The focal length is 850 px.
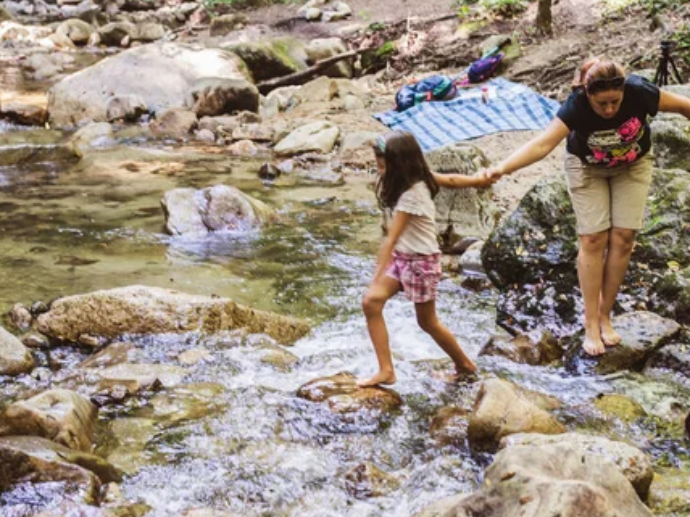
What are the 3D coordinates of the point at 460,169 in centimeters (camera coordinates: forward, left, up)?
(858, -116, 89)

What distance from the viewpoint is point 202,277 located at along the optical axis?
726 centimetres

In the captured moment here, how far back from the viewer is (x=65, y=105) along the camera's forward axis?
14954mm

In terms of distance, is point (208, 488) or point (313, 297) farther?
point (313, 297)

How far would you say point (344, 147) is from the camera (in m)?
12.5

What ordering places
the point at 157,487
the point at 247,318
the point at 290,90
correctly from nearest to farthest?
the point at 157,487 < the point at 247,318 < the point at 290,90

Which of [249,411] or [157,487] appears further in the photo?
[249,411]

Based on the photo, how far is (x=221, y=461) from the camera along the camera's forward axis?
422cm

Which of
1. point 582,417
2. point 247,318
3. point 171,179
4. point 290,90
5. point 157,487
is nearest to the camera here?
point 157,487

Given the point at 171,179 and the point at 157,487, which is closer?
the point at 157,487

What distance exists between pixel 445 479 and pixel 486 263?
9.31 feet

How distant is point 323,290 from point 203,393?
2.27 metres

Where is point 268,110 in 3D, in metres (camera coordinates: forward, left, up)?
(15.32, 1.40, 2.70)

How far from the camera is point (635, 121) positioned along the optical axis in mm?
4774

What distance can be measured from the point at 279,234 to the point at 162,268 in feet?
5.27

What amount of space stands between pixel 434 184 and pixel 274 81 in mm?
12807

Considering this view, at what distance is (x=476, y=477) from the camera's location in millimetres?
4026

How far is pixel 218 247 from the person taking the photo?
824cm

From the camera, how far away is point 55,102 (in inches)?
590

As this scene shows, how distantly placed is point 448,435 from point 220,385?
148cm

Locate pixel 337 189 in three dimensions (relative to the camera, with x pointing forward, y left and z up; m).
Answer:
(10.72, 0.09, 0.88)

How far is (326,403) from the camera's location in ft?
15.8

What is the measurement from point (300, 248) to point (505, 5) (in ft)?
35.5
